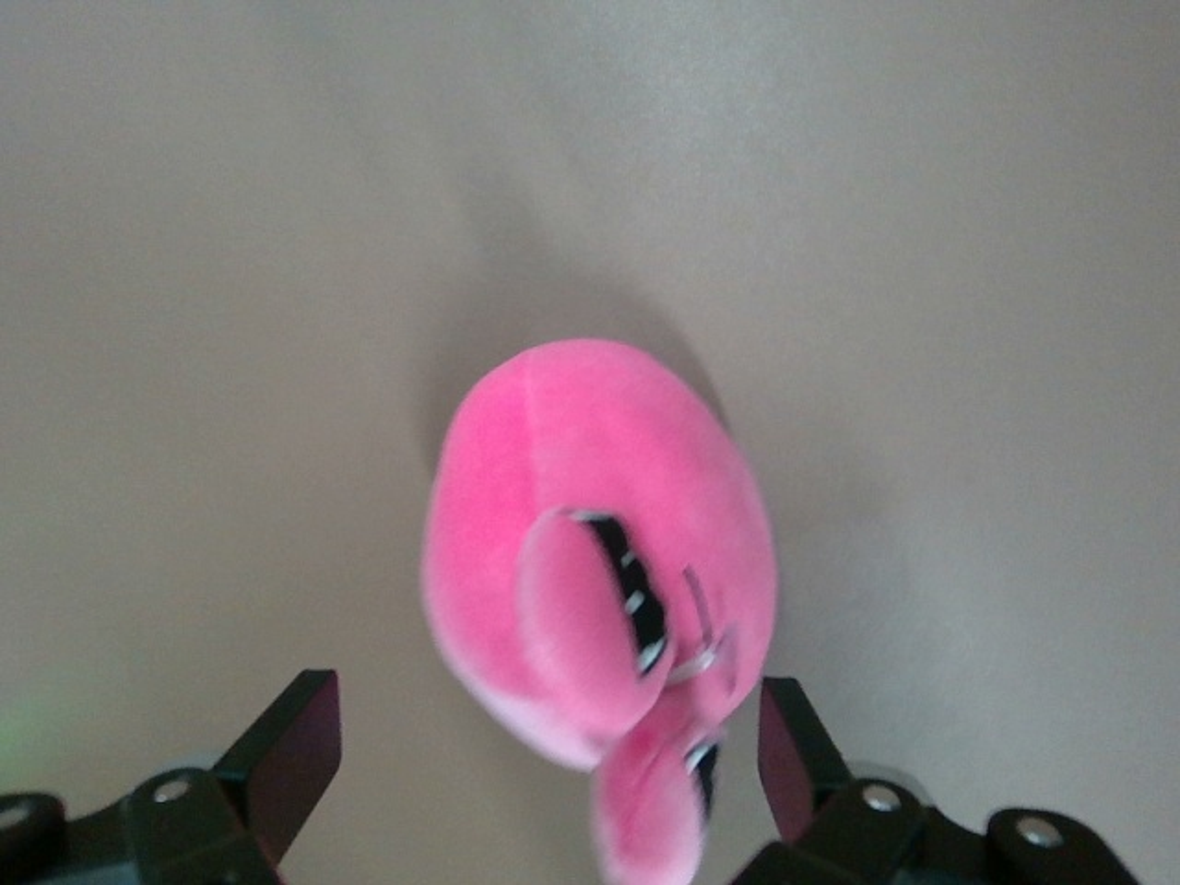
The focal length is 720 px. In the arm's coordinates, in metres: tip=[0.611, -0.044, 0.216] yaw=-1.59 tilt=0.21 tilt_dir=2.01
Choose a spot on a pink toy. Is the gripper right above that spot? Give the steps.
Pink toy: pixel (600, 579)
Going straight down, the gripper lands at: (569, 679)
Gap right in the image ≈ 0.006 m
Gap up in the image ≈ 0.022 m
Image right, in the arm's axes = (cos(yaw), sin(yaw)) = (cos(-1.59), sin(-1.59)) = (-0.019, -1.000)
Image up, in the arm's axes = (-sin(yaw), cos(yaw)) = (1.000, -0.019)
Move = gap right × image right + gap up × image up = 0.006 × (-0.019, -1.000) + 0.022 × (1.000, -0.019) = (0.022, -0.006) m
Target = tip + move = (0.611, -0.044) + (0.022, -0.006) = (0.633, -0.050) m
Length of the move = √(0.022² + (-0.006)²) = 0.023 m
Lined up (within 0.02 m)? 0.023 ≥ 0.02, so no
